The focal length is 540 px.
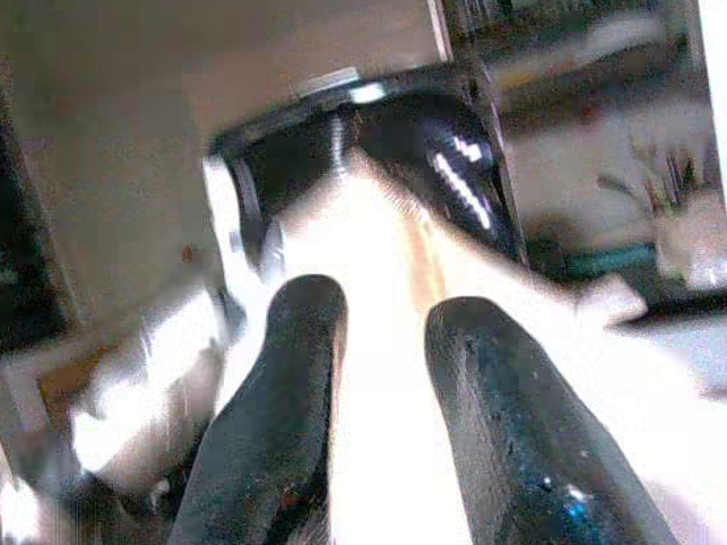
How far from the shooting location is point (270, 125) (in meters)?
0.908

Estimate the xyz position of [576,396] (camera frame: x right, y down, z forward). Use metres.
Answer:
(0.028, 0.017, 0.071)

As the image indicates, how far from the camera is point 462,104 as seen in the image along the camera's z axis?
0.824 metres

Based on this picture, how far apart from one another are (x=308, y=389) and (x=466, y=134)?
806 millimetres

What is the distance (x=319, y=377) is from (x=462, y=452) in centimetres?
2.4

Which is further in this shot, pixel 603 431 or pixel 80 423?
pixel 80 423

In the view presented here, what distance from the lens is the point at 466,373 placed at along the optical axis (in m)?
0.076

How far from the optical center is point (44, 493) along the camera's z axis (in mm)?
293

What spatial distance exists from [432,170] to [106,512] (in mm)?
664

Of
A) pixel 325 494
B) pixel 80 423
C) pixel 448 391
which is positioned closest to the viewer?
pixel 325 494

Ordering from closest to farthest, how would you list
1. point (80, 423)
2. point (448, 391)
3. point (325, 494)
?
point (325, 494) → point (448, 391) → point (80, 423)

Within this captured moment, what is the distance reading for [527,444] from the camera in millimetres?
61

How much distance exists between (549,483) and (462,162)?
2.636 feet

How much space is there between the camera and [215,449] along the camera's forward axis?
2.47 inches

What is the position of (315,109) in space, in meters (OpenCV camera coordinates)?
(-0.082, -0.271, 0.882)

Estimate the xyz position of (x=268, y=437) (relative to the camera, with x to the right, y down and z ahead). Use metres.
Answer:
(-0.011, 0.019, 0.061)

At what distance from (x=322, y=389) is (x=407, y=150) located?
80.9cm

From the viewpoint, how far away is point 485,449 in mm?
67

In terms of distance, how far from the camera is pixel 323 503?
61 mm

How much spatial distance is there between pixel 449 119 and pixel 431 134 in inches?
1.44

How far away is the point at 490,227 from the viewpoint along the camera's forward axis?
2.684 feet

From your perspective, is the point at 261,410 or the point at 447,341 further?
the point at 447,341

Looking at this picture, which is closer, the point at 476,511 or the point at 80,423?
the point at 476,511
